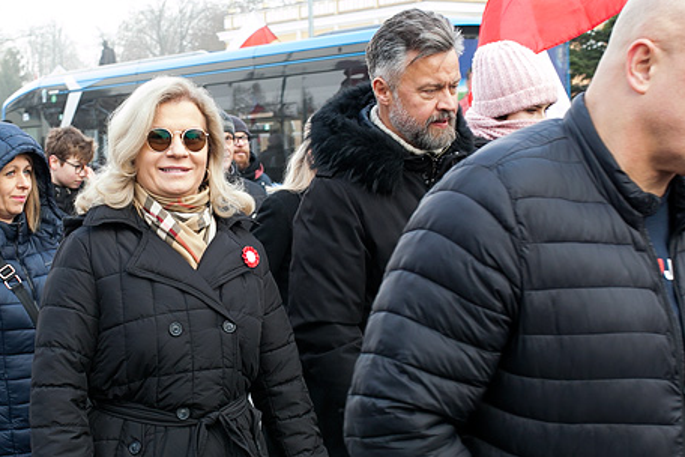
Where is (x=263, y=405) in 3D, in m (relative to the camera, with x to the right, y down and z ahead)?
(-0.22, 0.49, 3.16)

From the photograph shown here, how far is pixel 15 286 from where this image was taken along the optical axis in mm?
3916

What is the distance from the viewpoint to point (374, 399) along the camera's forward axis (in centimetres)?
191

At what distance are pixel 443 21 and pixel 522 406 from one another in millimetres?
1878

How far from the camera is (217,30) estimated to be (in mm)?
53447

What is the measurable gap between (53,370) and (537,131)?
55.6 inches

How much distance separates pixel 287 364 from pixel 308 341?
0.46 meters

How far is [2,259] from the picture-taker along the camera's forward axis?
3.94 meters

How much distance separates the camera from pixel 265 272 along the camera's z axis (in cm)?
314

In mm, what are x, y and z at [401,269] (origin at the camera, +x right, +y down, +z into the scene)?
(99, 70, 1958)

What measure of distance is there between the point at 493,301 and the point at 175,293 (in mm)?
1223

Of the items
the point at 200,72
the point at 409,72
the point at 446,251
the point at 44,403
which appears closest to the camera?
the point at 446,251

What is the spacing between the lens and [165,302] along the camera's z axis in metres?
2.89

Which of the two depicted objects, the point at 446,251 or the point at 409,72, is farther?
the point at 409,72

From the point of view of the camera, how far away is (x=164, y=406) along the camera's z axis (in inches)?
113

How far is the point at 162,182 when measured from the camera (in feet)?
9.96

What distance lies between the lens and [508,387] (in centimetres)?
194

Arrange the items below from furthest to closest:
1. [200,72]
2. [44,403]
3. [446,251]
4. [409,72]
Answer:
[200,72] → [409,72] → [44,403] → [446,251]

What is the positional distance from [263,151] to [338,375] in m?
15.5

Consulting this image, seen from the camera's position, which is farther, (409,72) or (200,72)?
(200,72)

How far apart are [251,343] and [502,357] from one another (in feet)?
3.90

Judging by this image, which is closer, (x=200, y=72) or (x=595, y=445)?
(x=595, y=445)

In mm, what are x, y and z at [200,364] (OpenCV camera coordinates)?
(-362, 347, 2891)
